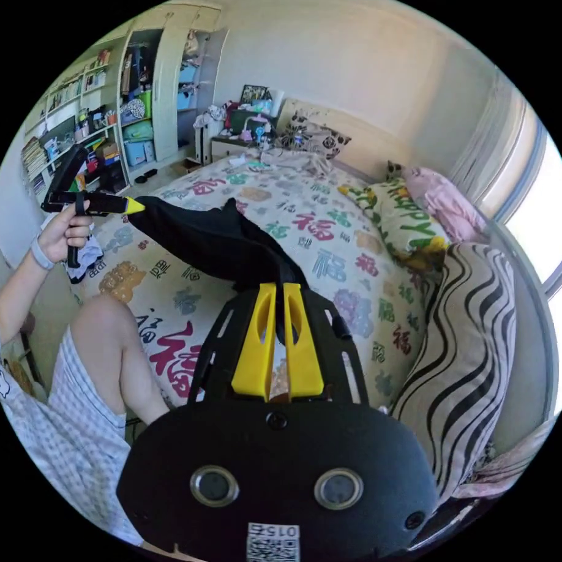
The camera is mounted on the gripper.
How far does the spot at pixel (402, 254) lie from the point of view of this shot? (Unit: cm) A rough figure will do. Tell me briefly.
Seen from the camera, the spot at pixel (402, 254) lies at a depth of 89 cm.
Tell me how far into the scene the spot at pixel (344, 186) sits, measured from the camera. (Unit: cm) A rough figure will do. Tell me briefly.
The spot at pixel (344, 186) lies at roughly 141 cm from the camera.
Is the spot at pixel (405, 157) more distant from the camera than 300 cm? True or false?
false
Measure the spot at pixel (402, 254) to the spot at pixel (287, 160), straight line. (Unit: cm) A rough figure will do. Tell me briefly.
Between the spot at pixel (402, 254) and the spot at pixel (287, 160), the distance is 134 cm.
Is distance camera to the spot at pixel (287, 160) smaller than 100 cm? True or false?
false
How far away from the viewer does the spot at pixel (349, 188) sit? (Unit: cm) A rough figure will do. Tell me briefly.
The estimated depth of the spot at pixel (349, 188) from the camera is 136 cm.
